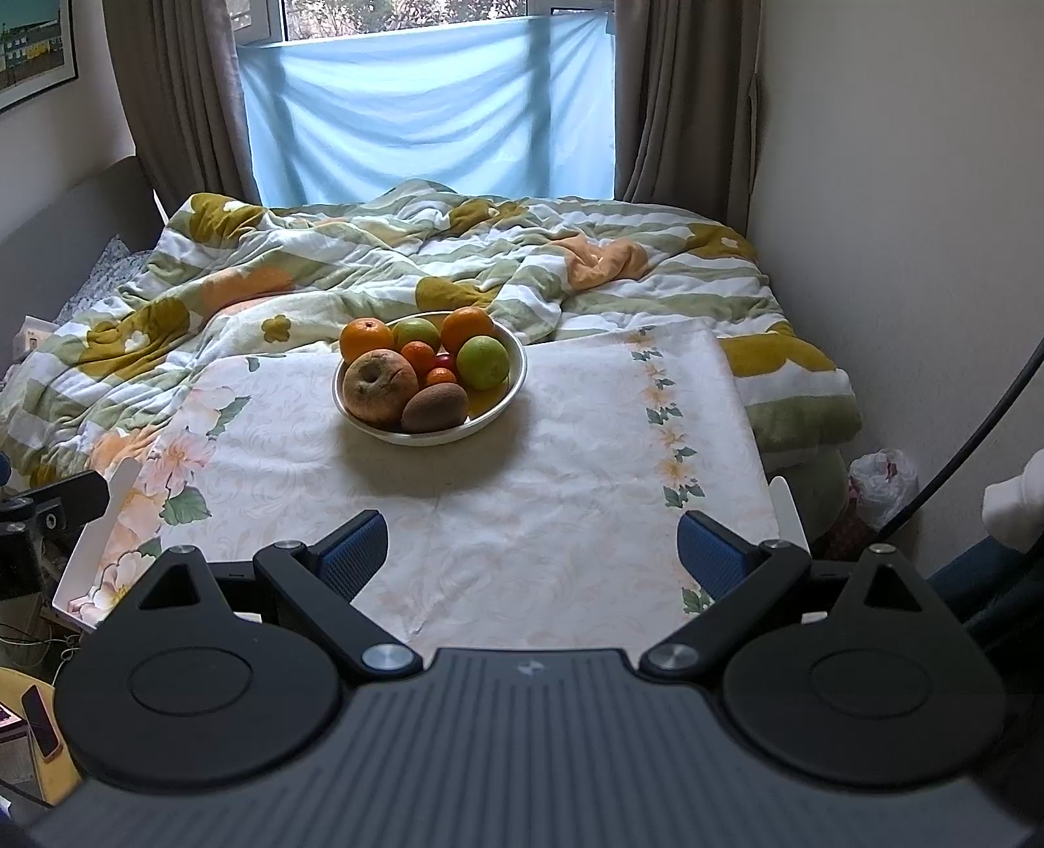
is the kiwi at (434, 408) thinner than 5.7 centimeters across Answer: Yes
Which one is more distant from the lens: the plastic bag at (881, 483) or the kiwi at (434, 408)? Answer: The plastic bag
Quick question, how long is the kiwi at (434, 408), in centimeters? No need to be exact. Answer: 6 centimeters
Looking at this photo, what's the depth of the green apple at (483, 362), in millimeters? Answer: 469 millimeters
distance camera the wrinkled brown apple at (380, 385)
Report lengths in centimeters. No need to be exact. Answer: 41 centimeters
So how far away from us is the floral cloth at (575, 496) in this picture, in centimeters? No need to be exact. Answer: 40 centimeters
